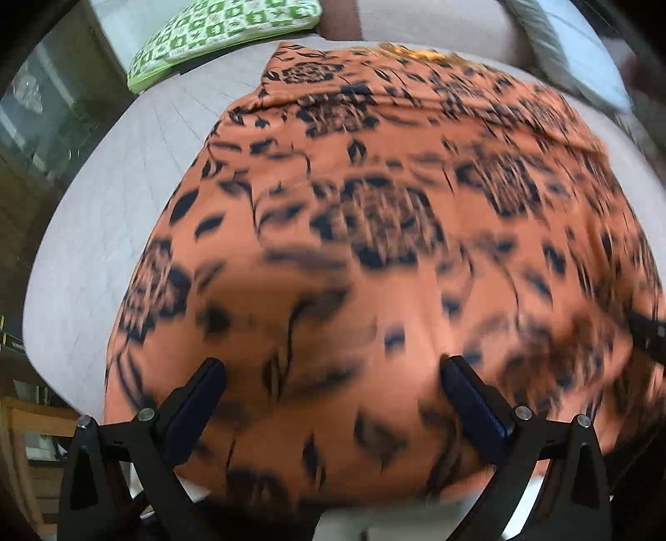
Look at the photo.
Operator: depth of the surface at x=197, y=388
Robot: Around 8.3 centimeters
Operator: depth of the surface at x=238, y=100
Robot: Around 22.1 centimeters
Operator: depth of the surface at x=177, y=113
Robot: Around 29.6 centimeters
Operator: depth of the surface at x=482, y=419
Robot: Around 6.9 centimeters
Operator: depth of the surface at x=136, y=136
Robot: Around 30.4 centimeters
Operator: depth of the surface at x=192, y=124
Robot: Around 27.1 centimeters
